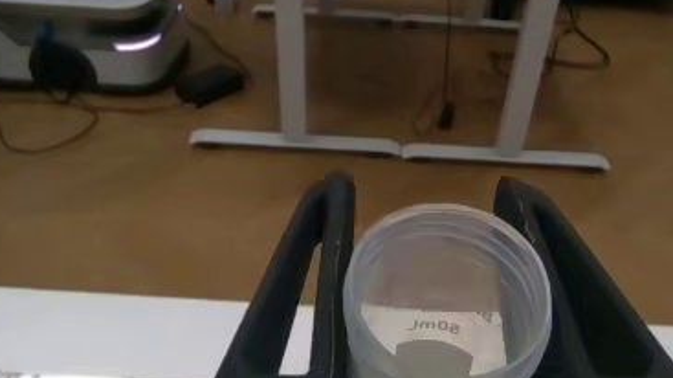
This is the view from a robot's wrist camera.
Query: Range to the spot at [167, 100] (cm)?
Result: 192.0
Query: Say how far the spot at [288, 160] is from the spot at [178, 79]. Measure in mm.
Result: 513
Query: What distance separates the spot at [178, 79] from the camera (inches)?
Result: 75.9
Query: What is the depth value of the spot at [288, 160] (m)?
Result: 1.676
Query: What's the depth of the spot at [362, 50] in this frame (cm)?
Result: 224.3
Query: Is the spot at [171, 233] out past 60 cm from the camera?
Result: Yes.
